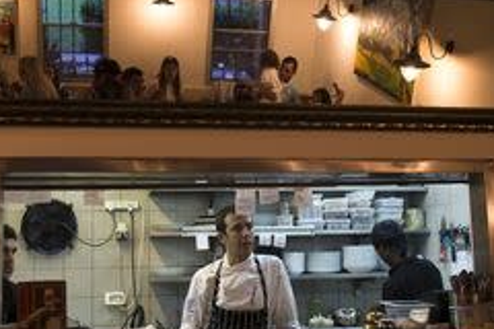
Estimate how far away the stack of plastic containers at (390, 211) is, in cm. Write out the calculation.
Edge pixels: (374, 209), (404, 209)
Actual span ≈ 16.4 cm
Span in the image = 404 − 374 = 30 px
Focal length ≈ 760 px
Depth = focal length × actual span / span in the image = 760 × 16.4 / 30 = 415.5 cm
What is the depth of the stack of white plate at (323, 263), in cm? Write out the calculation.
Edge pixels: (306, 261), (341, 261)
Actual span ≈ 20.0 cm
Span in the image = 341 − 306 = 35 px
Depth = focal length × actual span / span in the image = 760 × 20.0 / 35 = 434.3 cm
